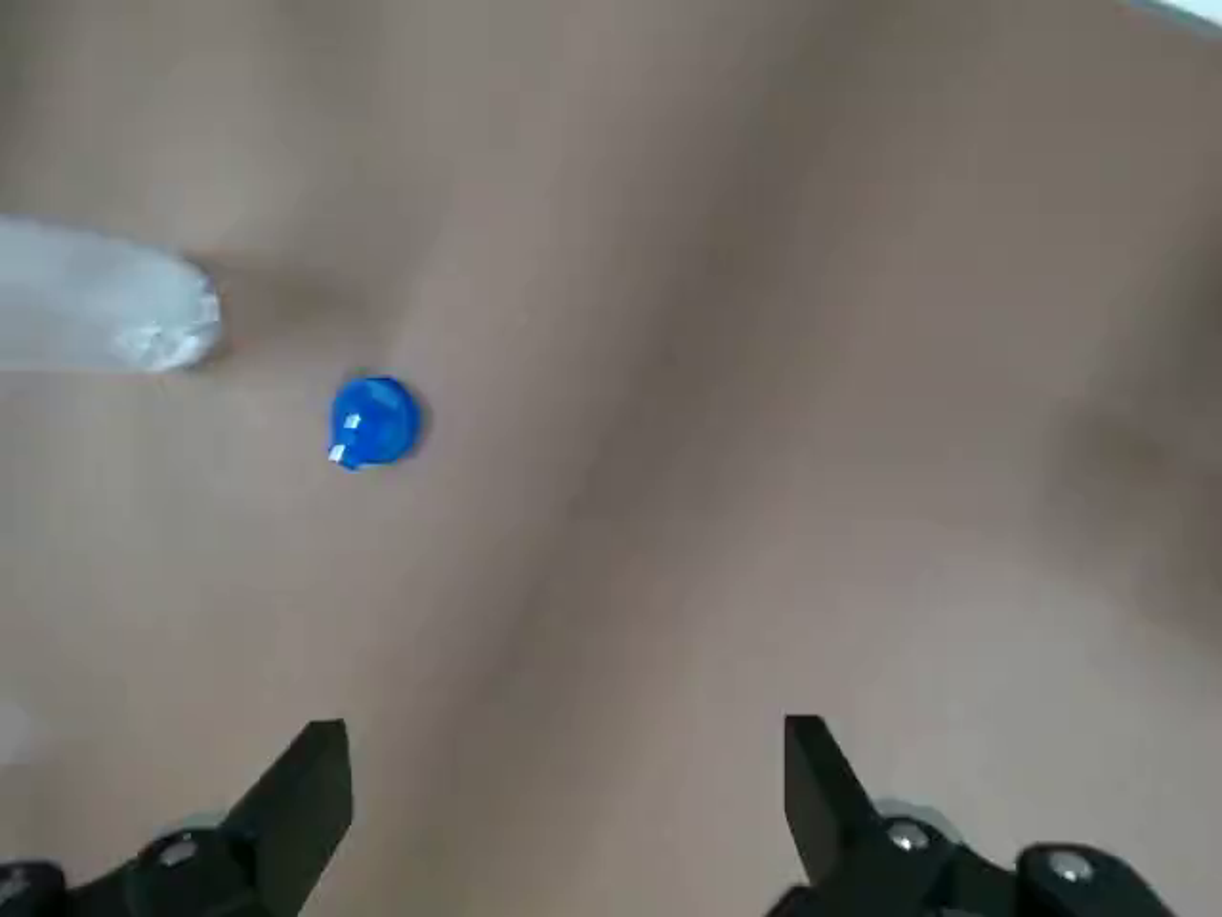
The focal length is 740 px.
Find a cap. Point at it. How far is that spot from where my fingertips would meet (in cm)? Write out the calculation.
Where the fingertips would meet: at (573, 720), depth: about 15.6 cm
Cap: at (371, 421), depth: about 51.0 cm
Ahead = object depth - fingertip depth = 51.0 - 15.6 = 35.4 cm
Right of the fingertips: about -15.9 cm
Down from the fingertips: about -8.3 cm
Total distance = sqrt(ahead^2 + right^2 + down^2) = sqrt(35.4^2 + (-15.9)^2 + (-8.3)^2) = 39.7 cm
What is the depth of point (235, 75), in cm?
52.4
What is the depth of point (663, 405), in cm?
50.1
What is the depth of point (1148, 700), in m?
0.47
